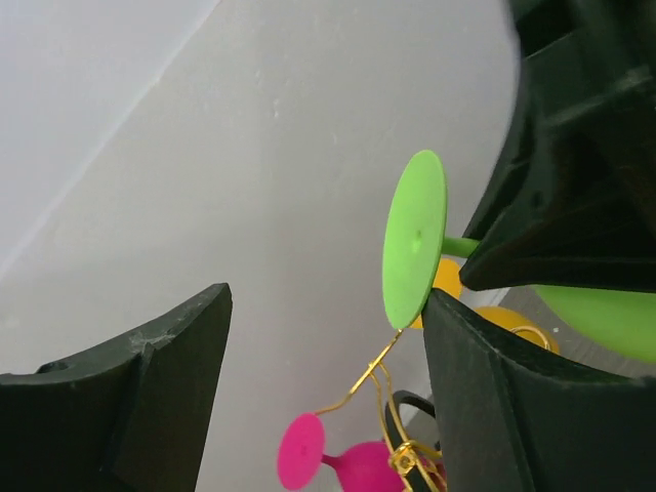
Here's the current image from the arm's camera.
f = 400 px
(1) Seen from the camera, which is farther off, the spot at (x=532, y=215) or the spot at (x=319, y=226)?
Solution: the spot at (x=319, y=226)
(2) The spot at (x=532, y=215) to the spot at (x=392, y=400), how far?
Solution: 27.3 cm
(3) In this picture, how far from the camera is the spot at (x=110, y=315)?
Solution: 48.0 cm
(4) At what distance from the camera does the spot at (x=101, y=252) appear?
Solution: 46.1 cm
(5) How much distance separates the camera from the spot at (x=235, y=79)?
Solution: 46.3 cm
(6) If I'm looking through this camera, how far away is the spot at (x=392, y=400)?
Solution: 34.7 cm
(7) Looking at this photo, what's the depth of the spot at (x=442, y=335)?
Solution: 11.6 cm
